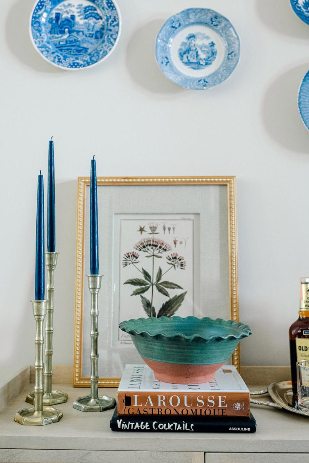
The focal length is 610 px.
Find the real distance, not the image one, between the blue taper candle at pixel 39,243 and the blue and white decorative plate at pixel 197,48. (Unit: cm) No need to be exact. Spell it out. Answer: Sixty-six centimetres
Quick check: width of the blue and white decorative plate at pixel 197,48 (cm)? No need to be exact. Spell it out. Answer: Twenty-one centimetres
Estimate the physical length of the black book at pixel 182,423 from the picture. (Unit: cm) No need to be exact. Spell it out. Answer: Twenty-seven centimetres
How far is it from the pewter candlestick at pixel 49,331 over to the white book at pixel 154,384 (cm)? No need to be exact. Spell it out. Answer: Twenty-seven centimetres
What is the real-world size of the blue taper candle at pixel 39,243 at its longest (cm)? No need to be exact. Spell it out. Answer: Twenty-five centimetres
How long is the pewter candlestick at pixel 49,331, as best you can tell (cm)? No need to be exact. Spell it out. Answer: Thirty-two centimetres
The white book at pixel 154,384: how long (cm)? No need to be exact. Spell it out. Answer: Twenty-four centimetres
